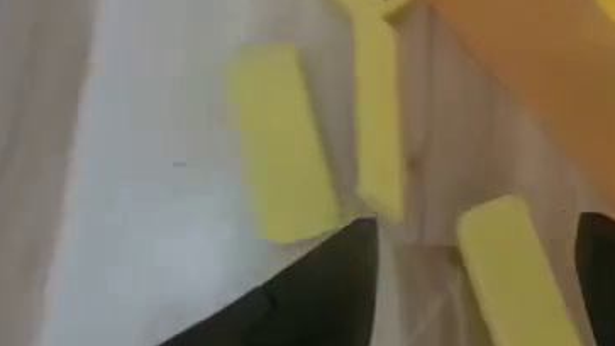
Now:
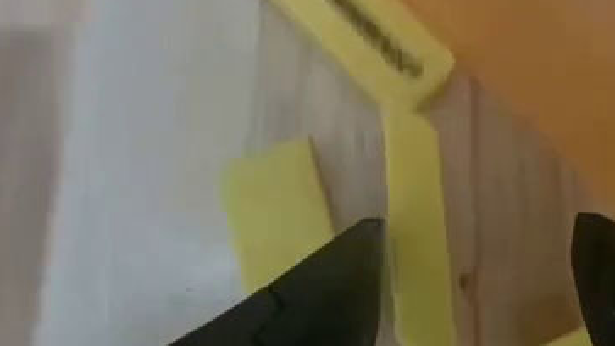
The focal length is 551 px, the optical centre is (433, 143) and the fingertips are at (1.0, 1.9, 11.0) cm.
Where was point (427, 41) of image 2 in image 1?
out of view
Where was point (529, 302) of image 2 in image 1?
[465, 181]
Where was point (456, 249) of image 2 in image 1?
[407, 136]
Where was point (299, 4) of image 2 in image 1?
out of view
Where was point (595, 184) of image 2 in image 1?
[524, 95]
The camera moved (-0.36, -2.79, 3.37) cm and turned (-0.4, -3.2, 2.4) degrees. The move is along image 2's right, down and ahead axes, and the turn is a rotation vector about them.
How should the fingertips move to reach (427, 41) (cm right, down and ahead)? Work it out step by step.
In image 1: out of view, so can't triangulate
Depth by eye ≈ 13.2 cm
Right of the camera = (x - centre x) * depth / focal length = (427 - 433) * 13.2 / 551 = -0.1 cm
Down from the camera = (y - centre y) * depth / focal length = (41 - 143) * 13.2 / 551 = -2.4 cm
From the fingertips = (right, down, depth) - fingertips = (-0.1, -2.4, 13.2) - (1.0, 1.9, 11.0) = (-1.1, -4.3, 2.2) cm
Between the fingers? no
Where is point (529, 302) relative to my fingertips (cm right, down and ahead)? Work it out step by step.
In image 1: (465, 181)
Lens distortion: small
Without the rotation = (465, 181) rotated by (0.4, 3.2, -2.4) degrees = (497, 175)
Parallax in y = 175 - 302 = -127 px
Pixels from centre = 175 - 143 = 32 px
Depth = (focal length * move down - pixels from centre * move ahead) / parallax = (551 * (-2.79) - 32 * 3.37) / (-127) = (-1537.29 - 107.84) / (-127) = -1645.13 / (-127) = 13.0 cm
Right of the camera = (x - centre x) * depth / focal length = (529 - 433) * 13.0 / 551 = 2.3 cm
Down from the camera = (y - centre y) * depth / focal length = (302 - 143) * 13.0 / 551 = 3.8 cm
From the fingertips = (right, down, depth) - fingertips = (2.3, 3.8, 13.0) - (1.0, 1.9, 11.0) = (1.3, 1.9, 2.0) cm
Between the fingers? no
